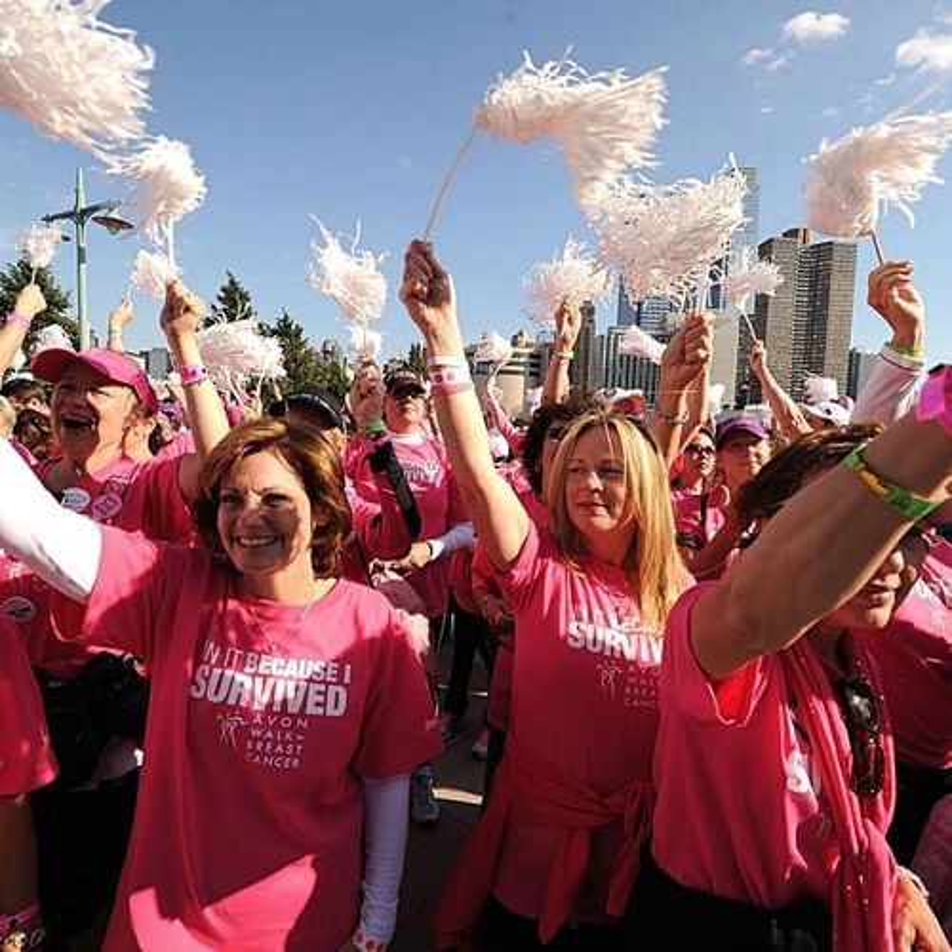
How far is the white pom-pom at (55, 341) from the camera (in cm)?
546.5
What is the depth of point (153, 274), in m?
2.682
